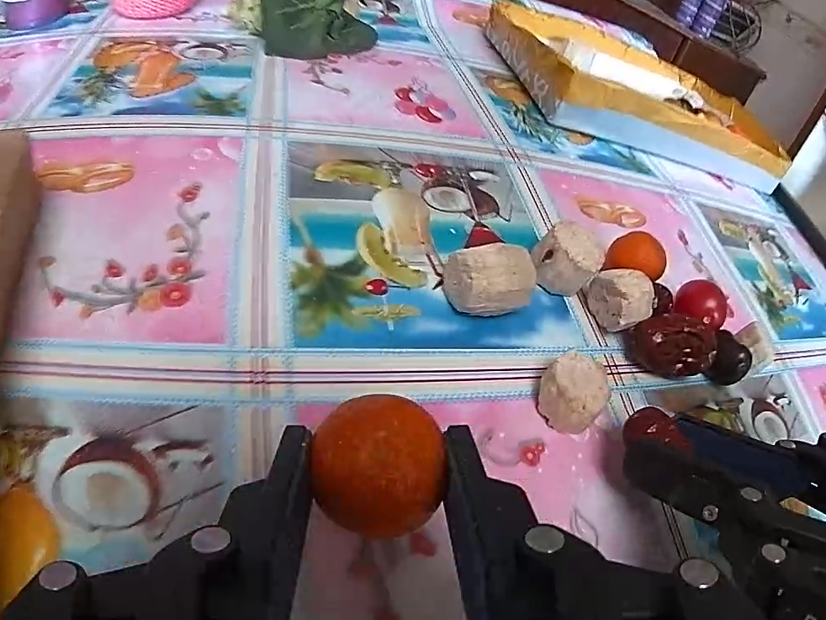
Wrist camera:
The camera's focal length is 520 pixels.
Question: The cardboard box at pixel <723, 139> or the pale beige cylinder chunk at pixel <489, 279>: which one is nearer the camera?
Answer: The pale beige cylinder chunk, it seems.

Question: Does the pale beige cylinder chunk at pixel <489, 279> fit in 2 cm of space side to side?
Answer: No

